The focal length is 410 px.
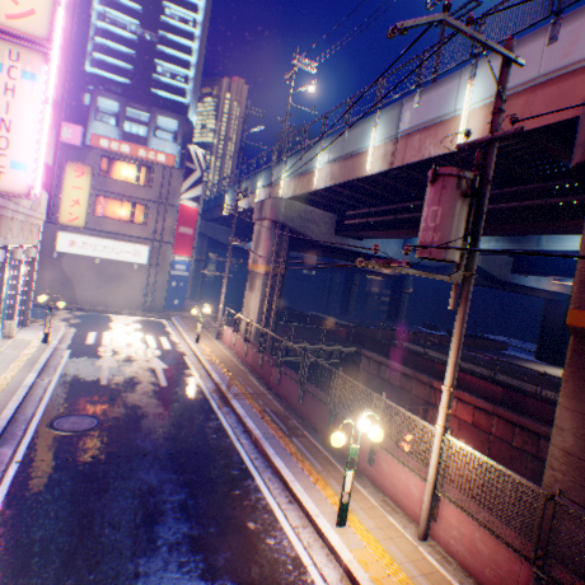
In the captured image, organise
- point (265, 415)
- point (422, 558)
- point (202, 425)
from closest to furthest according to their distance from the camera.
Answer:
point (422, 558) → point (202, 425) → point (265, 415)

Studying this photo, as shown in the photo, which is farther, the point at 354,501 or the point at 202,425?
the point at 202,425

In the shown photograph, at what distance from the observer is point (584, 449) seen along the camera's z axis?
696 centimetres

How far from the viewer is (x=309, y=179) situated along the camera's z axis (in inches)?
860

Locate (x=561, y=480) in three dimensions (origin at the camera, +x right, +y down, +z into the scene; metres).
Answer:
(5.06, 3.52, 7.26)

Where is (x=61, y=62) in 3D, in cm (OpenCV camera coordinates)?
(-1073, -1077, 2002)

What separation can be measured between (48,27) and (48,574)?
435 inches

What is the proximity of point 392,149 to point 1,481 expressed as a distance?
14.7 metres

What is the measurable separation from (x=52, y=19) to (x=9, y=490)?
10.3m

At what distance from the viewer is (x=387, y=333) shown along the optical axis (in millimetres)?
37347

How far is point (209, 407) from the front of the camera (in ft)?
47.7

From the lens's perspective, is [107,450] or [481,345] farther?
[481,345]

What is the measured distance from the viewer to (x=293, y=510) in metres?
8.88

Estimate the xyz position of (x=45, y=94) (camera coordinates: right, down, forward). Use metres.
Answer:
(-5.67, -4.58, 9.90)

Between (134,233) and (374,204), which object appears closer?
(374,204)

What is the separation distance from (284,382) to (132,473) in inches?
285

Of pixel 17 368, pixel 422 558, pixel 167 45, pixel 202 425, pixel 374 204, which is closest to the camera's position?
pixel 422 558

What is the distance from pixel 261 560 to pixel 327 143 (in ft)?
59.1

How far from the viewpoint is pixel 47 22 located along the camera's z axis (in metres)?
9.79

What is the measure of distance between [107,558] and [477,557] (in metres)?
6.37

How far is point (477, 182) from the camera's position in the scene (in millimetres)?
7115

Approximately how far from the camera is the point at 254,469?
34.5ft

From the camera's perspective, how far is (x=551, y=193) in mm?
12474
